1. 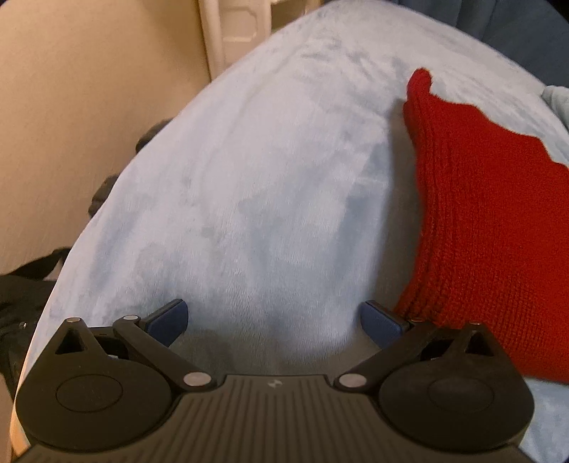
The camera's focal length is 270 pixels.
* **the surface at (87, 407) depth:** 38mm
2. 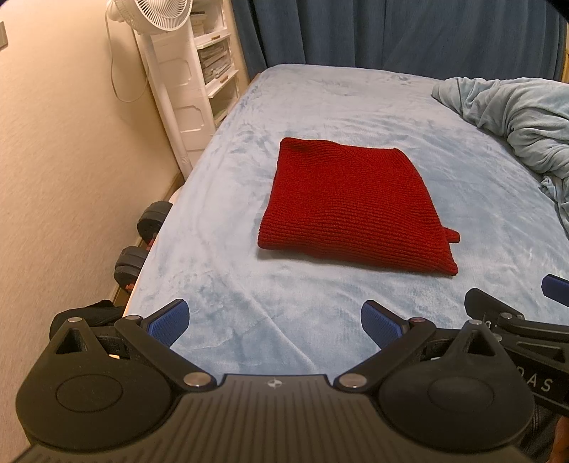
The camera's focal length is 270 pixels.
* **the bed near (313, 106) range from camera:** 825mm
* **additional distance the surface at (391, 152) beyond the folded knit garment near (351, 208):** 93mm
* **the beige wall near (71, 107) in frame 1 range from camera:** 405mm
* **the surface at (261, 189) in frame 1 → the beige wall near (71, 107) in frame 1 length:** 580mm
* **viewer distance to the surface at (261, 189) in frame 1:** 192mm
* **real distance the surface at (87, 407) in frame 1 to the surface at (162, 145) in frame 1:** 234mm
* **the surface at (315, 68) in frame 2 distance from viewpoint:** 1154mm
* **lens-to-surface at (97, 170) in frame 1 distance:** 569mm
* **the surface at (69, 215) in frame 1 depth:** 516mm
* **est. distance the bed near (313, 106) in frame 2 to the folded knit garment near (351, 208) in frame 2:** 605mm
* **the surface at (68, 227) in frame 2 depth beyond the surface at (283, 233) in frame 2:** 242mm
